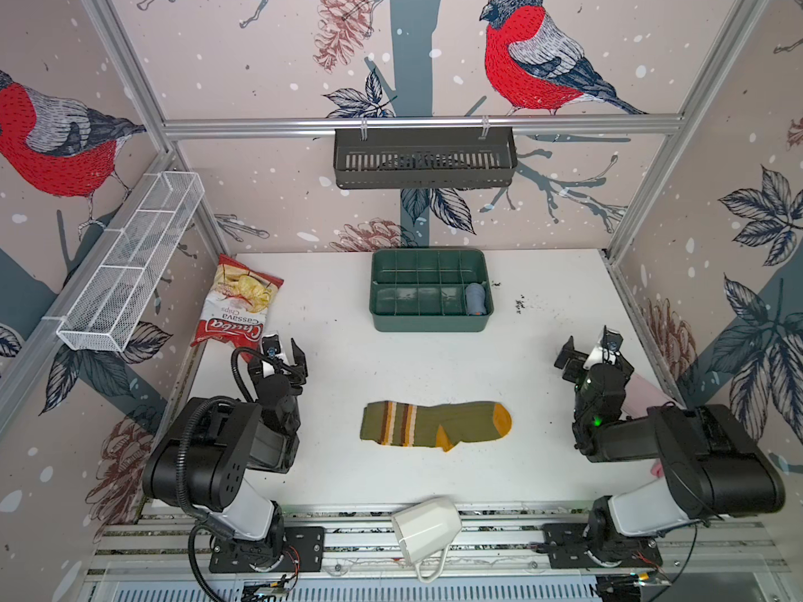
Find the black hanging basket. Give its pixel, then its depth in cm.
(366, 157), 95.3 cm
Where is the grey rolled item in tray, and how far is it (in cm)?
(475, 295), 104.4 cm
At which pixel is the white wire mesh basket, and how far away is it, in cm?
(171, 197), 93.4 cm
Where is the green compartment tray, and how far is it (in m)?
(413, 290), 1.108 m
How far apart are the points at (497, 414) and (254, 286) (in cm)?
68.3
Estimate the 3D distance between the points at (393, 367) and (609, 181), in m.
0.745
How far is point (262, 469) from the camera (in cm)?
64.7
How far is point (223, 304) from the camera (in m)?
1.022
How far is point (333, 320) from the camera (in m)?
1.074
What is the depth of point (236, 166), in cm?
104.5
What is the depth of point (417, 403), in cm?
92.4
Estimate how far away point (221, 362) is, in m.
1.005
